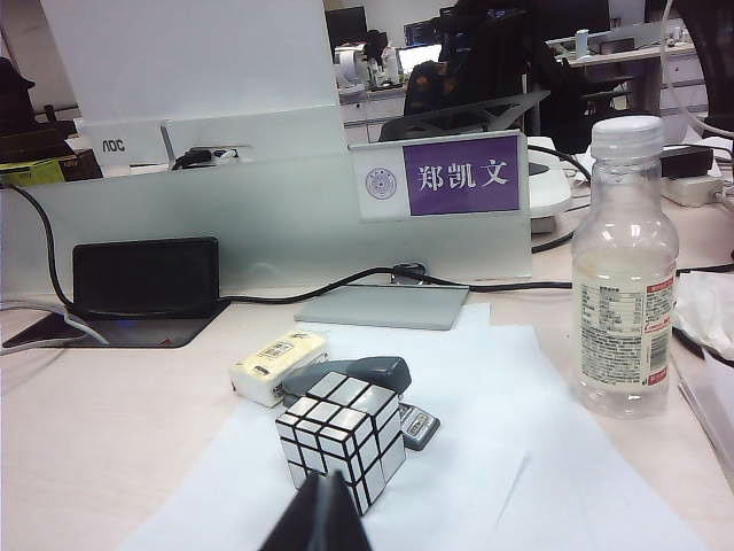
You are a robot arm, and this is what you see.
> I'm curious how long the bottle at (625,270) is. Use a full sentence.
The physical length of the bottle at (625,270) comes to roughly 21 centimeters.
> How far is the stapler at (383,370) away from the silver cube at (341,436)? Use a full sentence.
The vector from the stapler at (383,370) to the silver cube at (341,436) has a length of 7 centimeters.
